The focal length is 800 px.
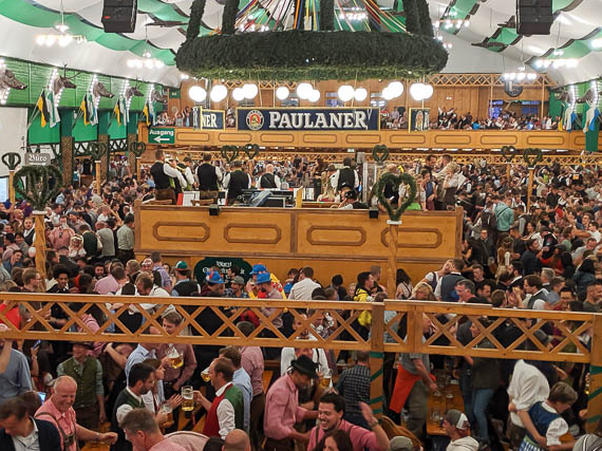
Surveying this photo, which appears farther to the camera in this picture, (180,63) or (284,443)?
(284,443)

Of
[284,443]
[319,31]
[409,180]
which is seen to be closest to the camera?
[319,31]

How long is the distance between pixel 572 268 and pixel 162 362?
701 cm

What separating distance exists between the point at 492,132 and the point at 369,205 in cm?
1661

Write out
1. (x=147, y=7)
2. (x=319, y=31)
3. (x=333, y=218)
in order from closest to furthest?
(x=319, y=31)
(x=333, y=218)
(x=147, y=7)

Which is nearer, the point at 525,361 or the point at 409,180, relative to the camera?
the point at 525,361

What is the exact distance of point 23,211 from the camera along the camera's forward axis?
15657mm

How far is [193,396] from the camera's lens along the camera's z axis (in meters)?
5.59

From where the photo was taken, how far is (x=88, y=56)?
26266mm

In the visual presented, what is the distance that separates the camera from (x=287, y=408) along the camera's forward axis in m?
5.44

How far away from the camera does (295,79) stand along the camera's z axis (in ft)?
12.0

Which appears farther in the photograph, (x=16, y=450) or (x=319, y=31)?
(x=16, y=450)

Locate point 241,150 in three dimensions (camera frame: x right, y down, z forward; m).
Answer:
(-1.72, -2.14, 23.09)

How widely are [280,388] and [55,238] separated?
7354 millimetres

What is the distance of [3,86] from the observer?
2060 cm

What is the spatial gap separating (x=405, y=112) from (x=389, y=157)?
905 cm

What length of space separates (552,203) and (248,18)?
15.8 m

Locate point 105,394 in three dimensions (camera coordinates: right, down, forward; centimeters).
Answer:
(-185, 160, 748)

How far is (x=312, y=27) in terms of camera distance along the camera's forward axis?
3.16 meters

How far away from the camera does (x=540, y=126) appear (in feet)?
105

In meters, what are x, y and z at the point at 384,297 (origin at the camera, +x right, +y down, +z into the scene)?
(0.80, 0.69, 7.69)

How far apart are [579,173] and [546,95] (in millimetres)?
12711

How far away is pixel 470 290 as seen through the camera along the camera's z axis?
798 centimetres
